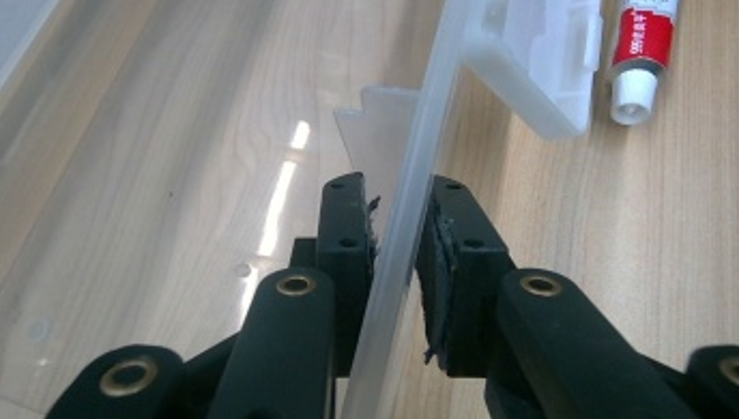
1. please estimate depth for the surface at [7, 209]
Answer in cm.
21.2
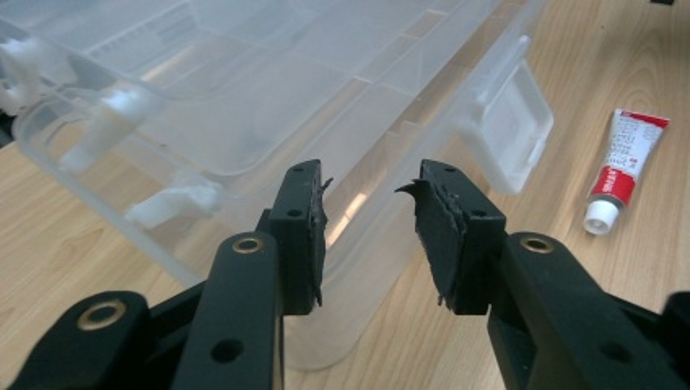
2. please estimate depth for the latch located at [508, 122]
Answer in cm.
18.1
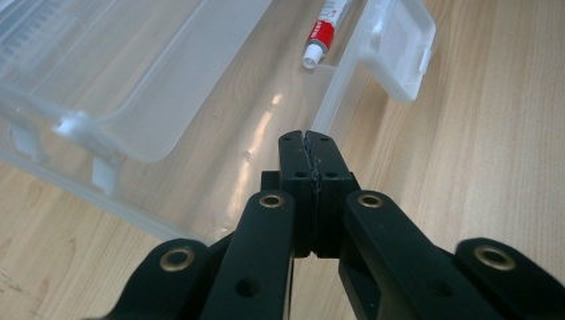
3. please estimate depth for the red-and-white tube located at [324, 27]
Answer in cm.
25.9
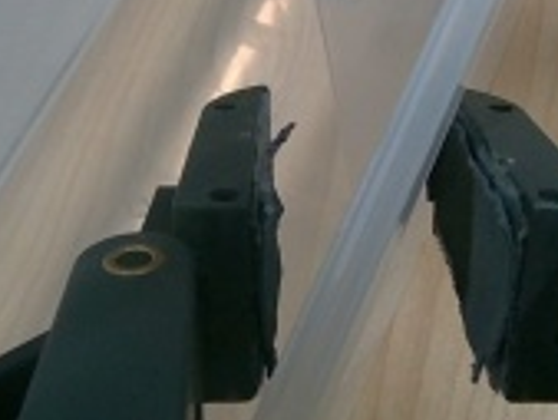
4. please estimate depth for the surface at [348, 405]
Answer in cm.
16.4
